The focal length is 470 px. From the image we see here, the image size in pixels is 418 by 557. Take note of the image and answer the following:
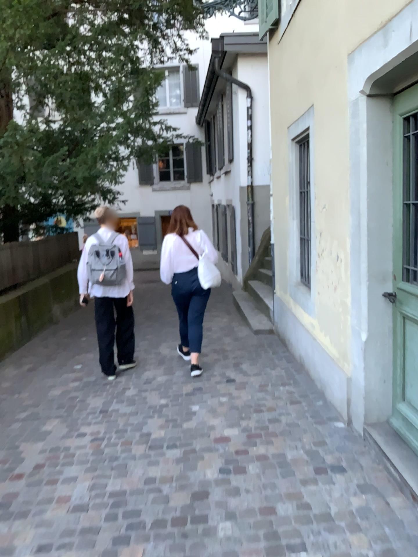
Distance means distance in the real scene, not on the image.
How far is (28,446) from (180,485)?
134 centimetres

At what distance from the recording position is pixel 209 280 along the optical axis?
4.54 meters

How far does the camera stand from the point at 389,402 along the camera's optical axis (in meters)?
2.88

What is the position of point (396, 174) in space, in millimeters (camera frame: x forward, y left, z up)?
(2631, -1061, 555)

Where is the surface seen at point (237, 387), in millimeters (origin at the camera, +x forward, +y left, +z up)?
(4152, -260, -1023)

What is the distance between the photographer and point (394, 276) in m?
2.72

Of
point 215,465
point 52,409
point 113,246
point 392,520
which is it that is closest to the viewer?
point 392,520

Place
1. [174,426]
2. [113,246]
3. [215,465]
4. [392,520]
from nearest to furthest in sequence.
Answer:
[392,520], [215,465], [174,426], [113,246]

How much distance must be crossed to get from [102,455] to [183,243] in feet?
6.96

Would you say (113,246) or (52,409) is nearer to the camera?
(52,409)

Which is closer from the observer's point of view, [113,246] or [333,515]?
[333,515]

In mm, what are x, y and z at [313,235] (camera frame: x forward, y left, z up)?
(3926, -887, 315)

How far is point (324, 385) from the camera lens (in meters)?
3.74

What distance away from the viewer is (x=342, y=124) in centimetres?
286

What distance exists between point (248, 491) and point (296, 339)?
2.42 m

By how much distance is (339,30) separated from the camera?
2828 millimetres

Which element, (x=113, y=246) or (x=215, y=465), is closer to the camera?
(x=215, y=465)

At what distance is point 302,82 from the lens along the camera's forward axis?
12.7 ft

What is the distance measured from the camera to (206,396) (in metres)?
4.00

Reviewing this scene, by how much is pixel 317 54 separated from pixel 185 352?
3.03 m

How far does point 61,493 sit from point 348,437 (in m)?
1.80

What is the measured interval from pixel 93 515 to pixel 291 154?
3656mm

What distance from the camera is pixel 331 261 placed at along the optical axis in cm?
347
